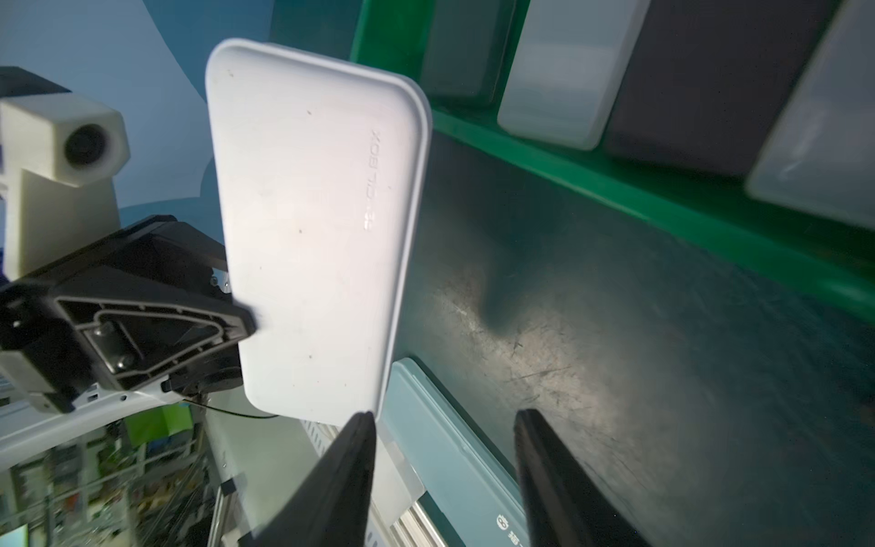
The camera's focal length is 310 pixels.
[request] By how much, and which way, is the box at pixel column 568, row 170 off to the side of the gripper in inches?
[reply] right: 2.6
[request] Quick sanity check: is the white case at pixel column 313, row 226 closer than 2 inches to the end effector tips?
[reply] no
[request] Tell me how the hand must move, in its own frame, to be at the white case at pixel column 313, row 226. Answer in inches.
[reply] left: 2.2; up: 1.5; forward: 2.6
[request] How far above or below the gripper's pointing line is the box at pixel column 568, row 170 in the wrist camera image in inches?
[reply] up: 2.2
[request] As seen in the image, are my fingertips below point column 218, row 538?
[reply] no
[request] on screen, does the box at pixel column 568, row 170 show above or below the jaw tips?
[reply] above
